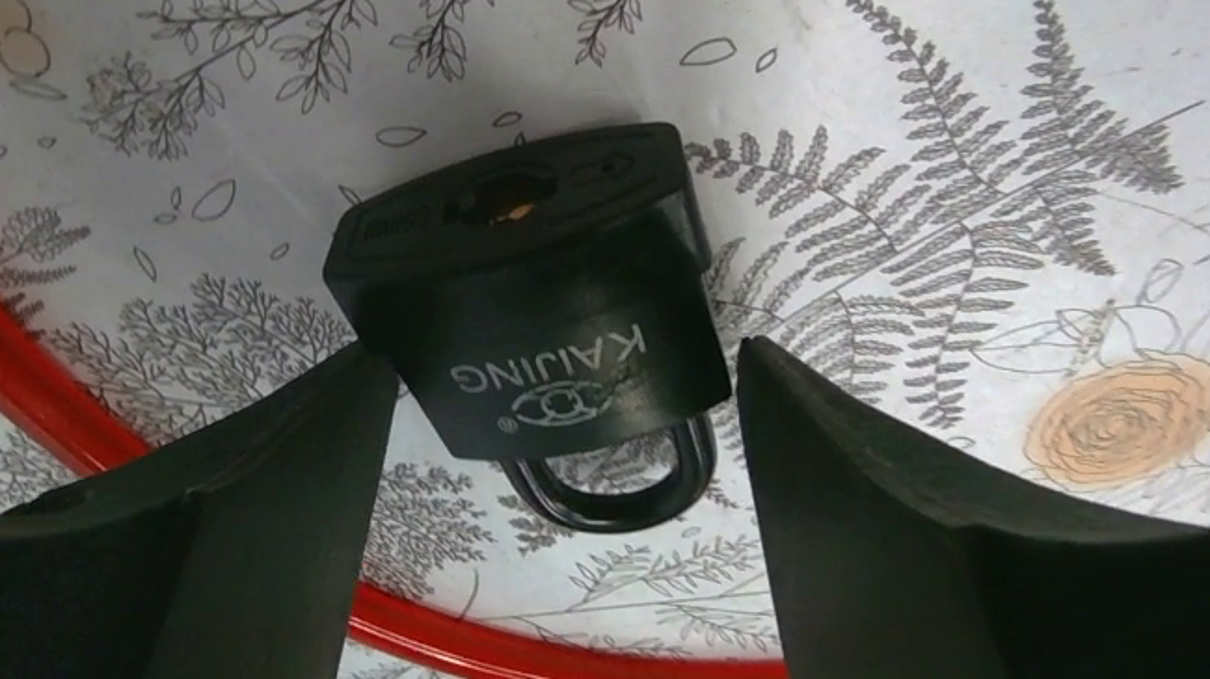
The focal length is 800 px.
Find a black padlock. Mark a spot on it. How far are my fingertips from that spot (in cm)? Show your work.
Where the fingertips would meet: pixel (567, 349), depth ≈ 14.9 cm
Black padlock: pixel (512, 272), depth ≈ 11.2 cm
Ahead = object depth − fingertip depth = 11.2 − 14.9 = -3.7 cm
Right of the fingertips ≈ -0.7 cm
Down from the fingertips ≈ -1.5 cm
Distance = √(ahead² + right² + down²) = √((-3.7)² + (-0.7)² + (-1.5)²) = 4.1 cm
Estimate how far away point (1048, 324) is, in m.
0.16
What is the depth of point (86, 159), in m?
0.13
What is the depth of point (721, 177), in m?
0.14
